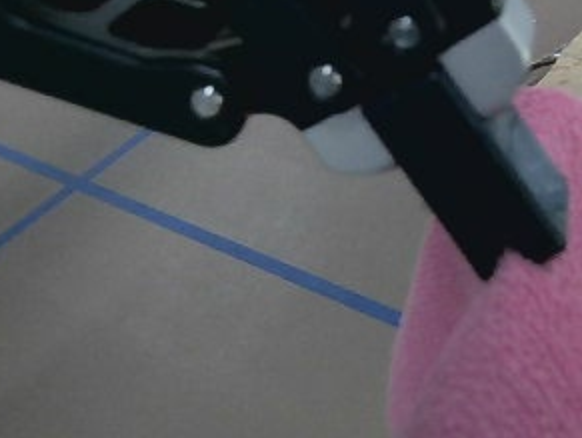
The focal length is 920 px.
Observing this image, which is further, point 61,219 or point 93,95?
point 61,219

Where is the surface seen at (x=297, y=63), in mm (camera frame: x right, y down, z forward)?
(1, -25, 151)

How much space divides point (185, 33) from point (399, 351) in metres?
0.080

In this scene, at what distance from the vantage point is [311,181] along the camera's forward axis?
602 mm

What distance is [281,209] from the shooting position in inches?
23.08

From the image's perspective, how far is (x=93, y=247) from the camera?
602 millimetres

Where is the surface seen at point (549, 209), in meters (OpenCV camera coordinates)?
(0.044, -0.002, 0.155)

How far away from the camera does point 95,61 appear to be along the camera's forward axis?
16.2 centimetres

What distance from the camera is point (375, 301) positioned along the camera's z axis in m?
0.507

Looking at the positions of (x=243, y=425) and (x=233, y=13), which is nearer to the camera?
(x=233, y=13)

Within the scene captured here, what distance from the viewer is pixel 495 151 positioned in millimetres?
150

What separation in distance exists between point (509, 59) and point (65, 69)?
2.98 inches

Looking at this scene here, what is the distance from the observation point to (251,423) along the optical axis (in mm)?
466

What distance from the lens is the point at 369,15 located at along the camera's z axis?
14.2 cm

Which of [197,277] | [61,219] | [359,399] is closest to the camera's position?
[359,399]

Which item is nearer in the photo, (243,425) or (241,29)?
(241,29)

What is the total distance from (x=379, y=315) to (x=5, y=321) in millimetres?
221

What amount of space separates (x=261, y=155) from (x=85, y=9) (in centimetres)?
47.1

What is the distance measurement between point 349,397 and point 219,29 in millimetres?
326

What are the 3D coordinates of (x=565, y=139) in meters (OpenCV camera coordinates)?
(0.057, -0.016, 0.186)

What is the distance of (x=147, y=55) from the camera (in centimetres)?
16.0

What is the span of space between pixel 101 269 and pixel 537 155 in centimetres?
45.4

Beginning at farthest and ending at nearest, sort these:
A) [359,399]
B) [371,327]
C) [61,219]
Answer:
[61,219]
[371,327]
[359,399]
